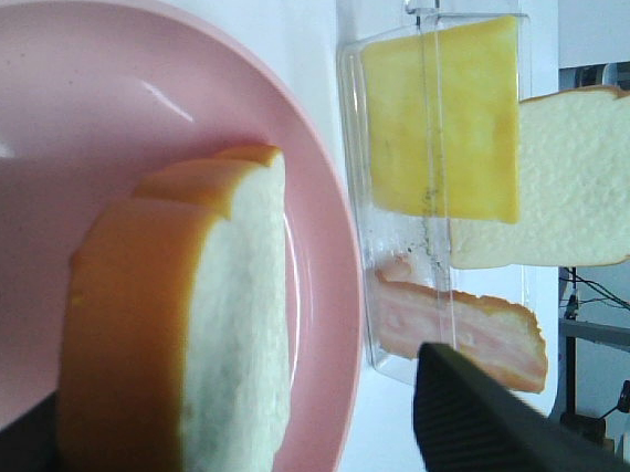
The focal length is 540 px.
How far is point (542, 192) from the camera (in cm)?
31.9
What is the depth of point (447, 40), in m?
0.222
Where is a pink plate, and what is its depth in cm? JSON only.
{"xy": [56, 98], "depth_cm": 14.8}
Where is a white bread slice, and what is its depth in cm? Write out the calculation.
Position in the image: (575, 136)
Edge pixels: (539, 97), (539, 264)
Size in pixels = 264 − 97 = 167 px
Actual size ≈ 9.8 cm
Depth = focal length × actual size ÷ size in pixels = 540 × 9.8 ÷ 167 = 31.7 cm
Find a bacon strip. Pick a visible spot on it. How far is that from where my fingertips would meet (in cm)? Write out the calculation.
Where the fingertips would meet: pixel (273, 383), depth ≈ 12.1 cm
Bacon strip: pixel (499, 335), depth ≈ 24.3 cm
Forward = object depth − fingertip depth = 24.3 − 12.1 = 12.2 cm
Right of the fingertips ≈ 10.0 cm
Down from the fingertips ≈ 1.1 cm
Total distance = √(forward² + right² + down²) = √(12.2² + 10.0² + 1.1²) = 15.8 cm
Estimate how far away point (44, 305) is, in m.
0.153
